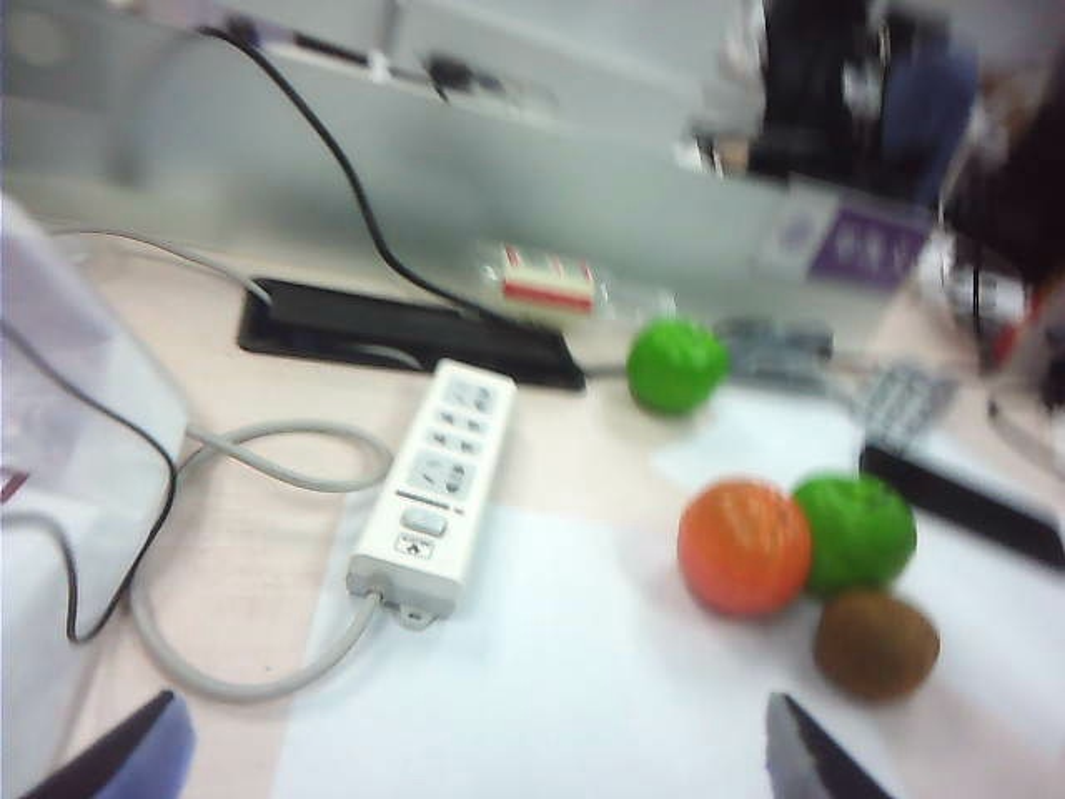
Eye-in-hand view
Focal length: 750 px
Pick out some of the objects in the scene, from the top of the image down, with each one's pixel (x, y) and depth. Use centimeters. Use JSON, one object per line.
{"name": "black rectangular bar", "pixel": [302, 320], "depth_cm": 55.2}
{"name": "green round fruit", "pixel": [674, 365], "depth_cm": 57.8}
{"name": "green round fruit", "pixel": [862, 531], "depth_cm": 44.2}
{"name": "black rectangular bar", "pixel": [1037, 538], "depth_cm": 60.0}
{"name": "white power strip", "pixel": [416, 546], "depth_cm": 37.0}
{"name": "red round fruit", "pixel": [744, 548], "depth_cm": 40.4}
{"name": "brown kiwi fruit", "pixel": [871, 645], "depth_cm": 40.0}
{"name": "white paper sheet", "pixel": [576, 658], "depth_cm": 38.6}

